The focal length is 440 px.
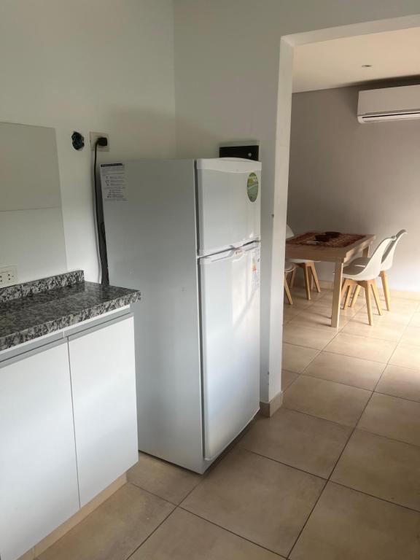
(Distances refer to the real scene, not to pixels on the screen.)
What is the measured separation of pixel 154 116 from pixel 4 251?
1.15 m

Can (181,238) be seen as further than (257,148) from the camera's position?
No

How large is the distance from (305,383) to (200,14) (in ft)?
7.85

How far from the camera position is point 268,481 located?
6.92ft

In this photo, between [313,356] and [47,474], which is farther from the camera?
[313,356]

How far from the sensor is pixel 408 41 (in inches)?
131

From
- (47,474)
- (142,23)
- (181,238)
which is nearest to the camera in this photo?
(47,474)

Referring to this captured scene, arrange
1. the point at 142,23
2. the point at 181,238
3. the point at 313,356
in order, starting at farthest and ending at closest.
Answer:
the point at 313,356, the point at 142,23, the point at 181,238

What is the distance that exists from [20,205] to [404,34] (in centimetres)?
296

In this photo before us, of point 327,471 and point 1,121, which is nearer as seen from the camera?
point 1,121

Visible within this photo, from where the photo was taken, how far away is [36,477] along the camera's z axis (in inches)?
61.7

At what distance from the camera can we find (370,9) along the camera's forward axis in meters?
1.94

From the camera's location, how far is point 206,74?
2412 mm

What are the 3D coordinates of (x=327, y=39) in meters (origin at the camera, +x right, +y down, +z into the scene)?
(0.59, -1.20, 2.18)

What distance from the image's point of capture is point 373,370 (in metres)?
3.29

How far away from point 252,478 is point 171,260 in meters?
1.13

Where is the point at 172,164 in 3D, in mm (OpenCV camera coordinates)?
(-160, -491, 1862)

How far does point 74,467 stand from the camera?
1719 mm

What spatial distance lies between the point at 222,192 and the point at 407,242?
3830 mm

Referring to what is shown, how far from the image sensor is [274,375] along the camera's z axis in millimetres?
2701

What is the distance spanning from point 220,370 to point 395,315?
10.2 ft

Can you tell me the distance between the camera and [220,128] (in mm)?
2438

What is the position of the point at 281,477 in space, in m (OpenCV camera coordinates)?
(0.35, 0.96, 2.13)
